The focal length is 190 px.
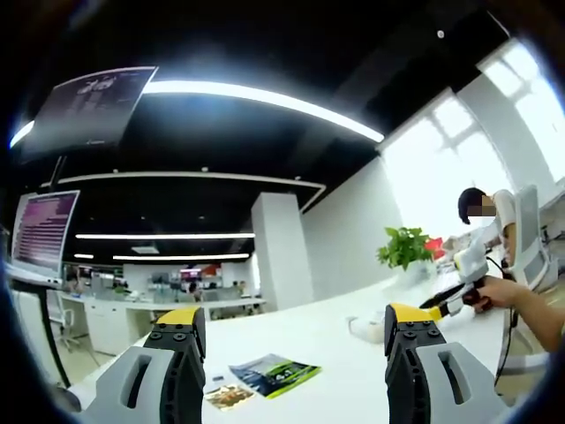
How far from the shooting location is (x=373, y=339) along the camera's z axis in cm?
31.5

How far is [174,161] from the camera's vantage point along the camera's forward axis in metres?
2.320

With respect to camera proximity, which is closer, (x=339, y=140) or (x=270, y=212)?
(x=339, y=140)

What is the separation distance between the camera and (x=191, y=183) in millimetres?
2817

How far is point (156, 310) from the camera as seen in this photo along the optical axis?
2.070 meters

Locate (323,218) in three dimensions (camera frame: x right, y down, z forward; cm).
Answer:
(68.7, -8.8, 395.3)

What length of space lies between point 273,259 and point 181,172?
1998mm

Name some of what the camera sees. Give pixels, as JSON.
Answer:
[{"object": "person", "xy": [484, 212]}, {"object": "monitor", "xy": [40, 231]}]

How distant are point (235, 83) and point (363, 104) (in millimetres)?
1605

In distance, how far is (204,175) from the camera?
254.3 centimetres

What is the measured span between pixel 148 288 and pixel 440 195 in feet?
23.548

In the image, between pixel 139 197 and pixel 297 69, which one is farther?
pixel 139 197

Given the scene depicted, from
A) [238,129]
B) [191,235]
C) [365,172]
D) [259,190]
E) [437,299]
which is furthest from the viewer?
[191,235]

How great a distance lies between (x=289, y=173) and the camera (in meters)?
3.208

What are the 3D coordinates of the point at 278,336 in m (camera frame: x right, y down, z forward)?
(-0.041, 0.370, 0.526)

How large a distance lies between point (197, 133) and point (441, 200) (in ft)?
10.712

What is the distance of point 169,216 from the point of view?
11.814ft

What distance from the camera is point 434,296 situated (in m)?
0.325
